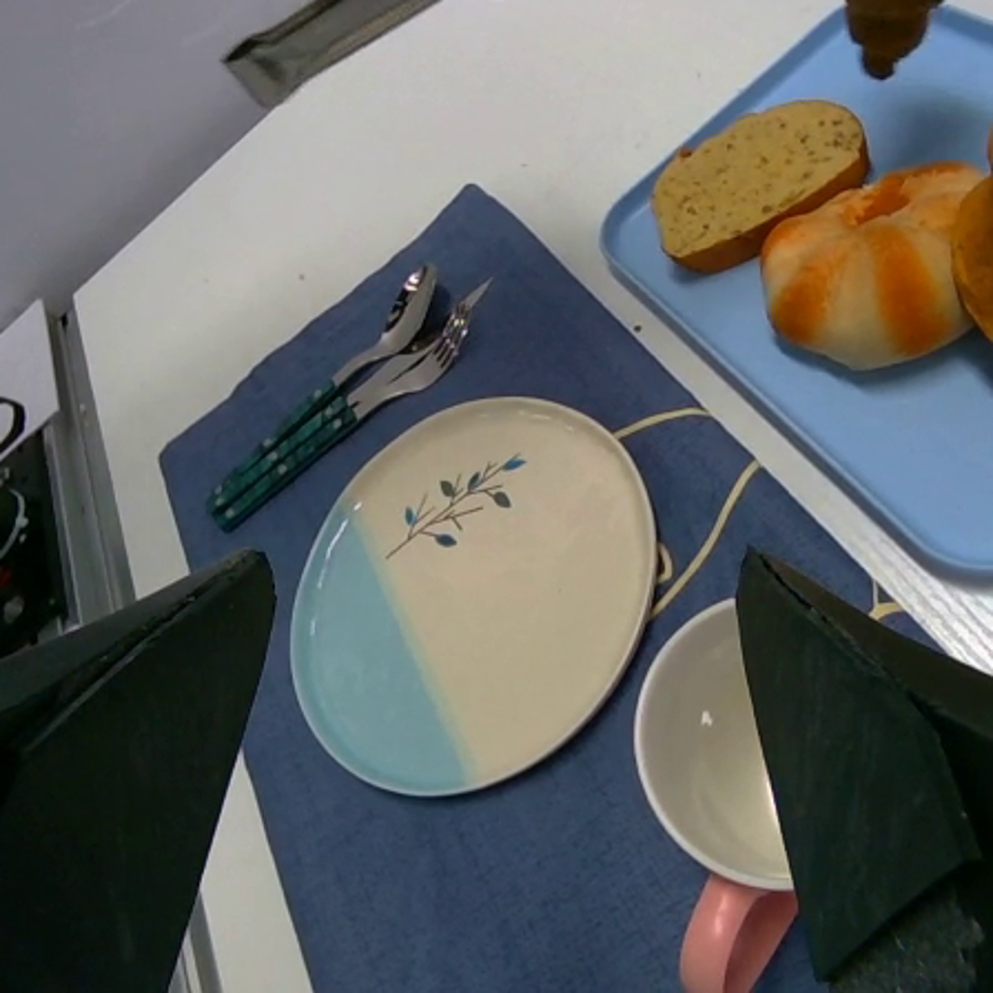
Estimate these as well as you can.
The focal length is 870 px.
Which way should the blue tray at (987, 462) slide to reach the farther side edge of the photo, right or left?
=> left
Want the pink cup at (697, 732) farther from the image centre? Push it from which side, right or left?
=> left
